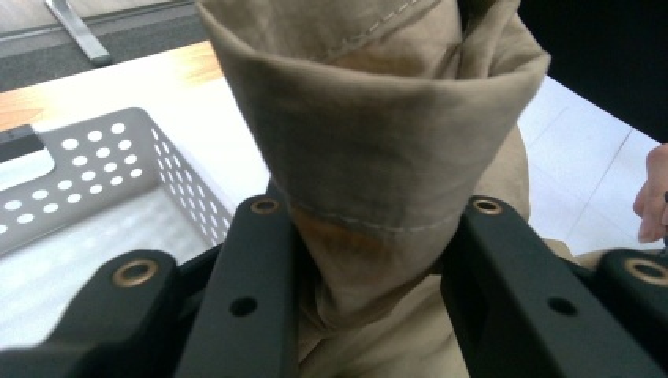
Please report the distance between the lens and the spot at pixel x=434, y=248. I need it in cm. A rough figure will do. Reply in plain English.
The spot at pixel x=434, y=248 is at a depth of 7 cm.
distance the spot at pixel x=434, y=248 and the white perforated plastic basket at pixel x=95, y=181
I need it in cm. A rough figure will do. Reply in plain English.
The vector from the spot at pixel x=434, y=248 to the white perforated plastic basket at pixel x=95, y=181 has a length of 26 cm.
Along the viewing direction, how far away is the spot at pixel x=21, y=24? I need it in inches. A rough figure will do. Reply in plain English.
The range from the camera to the spot at pixel x=21, y=24 is 50 in.
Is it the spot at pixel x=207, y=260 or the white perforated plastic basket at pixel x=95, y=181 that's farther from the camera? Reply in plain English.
Depth comparison of the spot at pixel x=207, y=260 and the white perforated plastic basket at pixel x=95, y=181: the farther is the white perforated plastic basket at pixel x=95, y=181.
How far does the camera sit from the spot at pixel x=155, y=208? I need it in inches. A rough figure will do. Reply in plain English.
In camera coordinates, the spot at pixel x=155, y=208 has a depth of 11 in.
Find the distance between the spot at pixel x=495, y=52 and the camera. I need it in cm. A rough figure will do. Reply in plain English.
The spot at pixel x=495, y=52 lies at roughly 7 cm from the camera.
